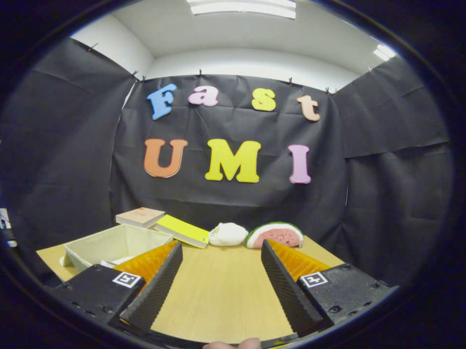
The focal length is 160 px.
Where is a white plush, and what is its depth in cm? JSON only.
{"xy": [227, 234], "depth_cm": 70.3}
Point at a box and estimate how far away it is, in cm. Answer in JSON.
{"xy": [117, 244], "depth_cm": 37.8}
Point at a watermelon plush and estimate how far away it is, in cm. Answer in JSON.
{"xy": [275, 235], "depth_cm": 67.0}
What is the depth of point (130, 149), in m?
1.04
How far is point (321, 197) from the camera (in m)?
1.01
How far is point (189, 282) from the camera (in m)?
0.38
